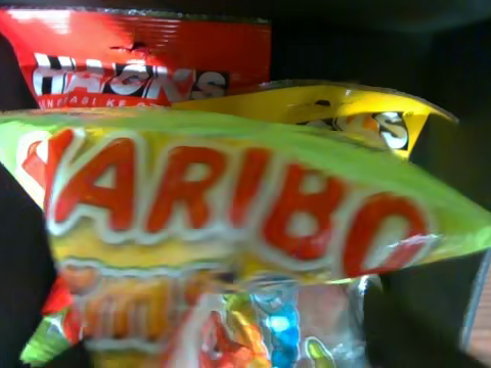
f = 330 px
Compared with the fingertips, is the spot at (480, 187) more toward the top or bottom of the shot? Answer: top
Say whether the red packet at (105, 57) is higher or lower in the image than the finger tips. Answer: higher
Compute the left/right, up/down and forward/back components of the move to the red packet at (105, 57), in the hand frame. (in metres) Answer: left by 0.068, up by 0.061, forward by 0.078
